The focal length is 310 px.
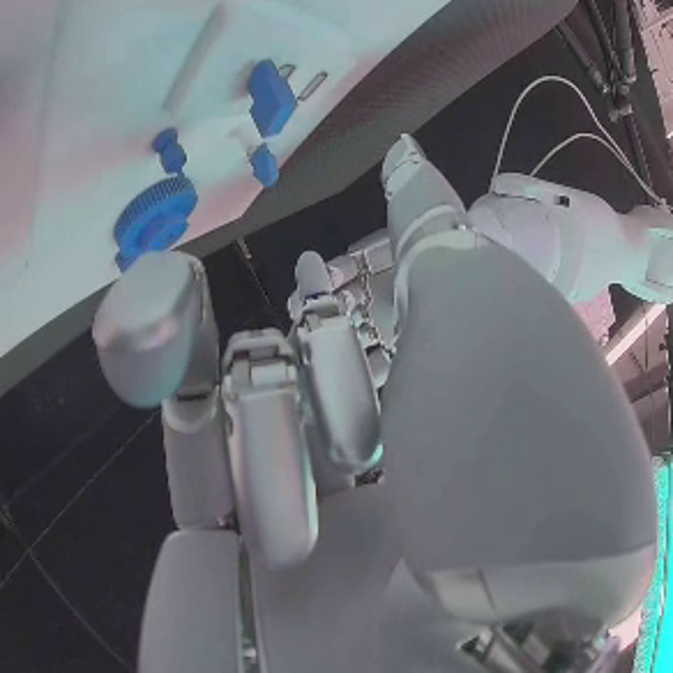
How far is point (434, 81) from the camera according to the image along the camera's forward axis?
1.192 ft

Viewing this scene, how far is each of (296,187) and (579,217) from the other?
380mm

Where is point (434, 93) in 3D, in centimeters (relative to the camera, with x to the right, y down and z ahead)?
(14.4, -31.0, 41.3)

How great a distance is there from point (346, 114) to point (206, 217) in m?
0.171

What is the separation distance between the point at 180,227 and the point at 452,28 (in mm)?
281

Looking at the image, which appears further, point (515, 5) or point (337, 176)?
point (337, 176)

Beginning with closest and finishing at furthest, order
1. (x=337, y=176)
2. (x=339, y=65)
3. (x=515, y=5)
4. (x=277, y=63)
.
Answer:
(x=277, y=63)
(x=339, y=65)
(x=515, y=5)
(x=337, y=176)

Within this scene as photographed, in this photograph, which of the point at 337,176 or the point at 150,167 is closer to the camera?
the point at 150,167

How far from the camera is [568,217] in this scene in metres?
0.209

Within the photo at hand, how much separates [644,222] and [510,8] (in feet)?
0.904

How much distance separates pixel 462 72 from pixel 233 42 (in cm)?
42.3

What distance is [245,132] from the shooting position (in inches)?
7.59

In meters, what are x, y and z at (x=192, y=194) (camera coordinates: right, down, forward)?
(-0.104, -0.076, 0.202)

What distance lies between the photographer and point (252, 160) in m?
0.243

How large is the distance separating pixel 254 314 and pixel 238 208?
67.8cm

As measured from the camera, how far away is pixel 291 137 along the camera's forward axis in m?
0.263

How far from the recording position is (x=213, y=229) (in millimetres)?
344

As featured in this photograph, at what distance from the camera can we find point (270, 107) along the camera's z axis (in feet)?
0.448

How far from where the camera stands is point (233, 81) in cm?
13.3

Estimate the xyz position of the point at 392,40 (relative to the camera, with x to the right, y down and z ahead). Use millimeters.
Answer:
(35, -181, 192)

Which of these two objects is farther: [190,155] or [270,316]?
[270,316]

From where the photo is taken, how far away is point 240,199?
0.322 m

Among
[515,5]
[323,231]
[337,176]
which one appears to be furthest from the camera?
[323,231]
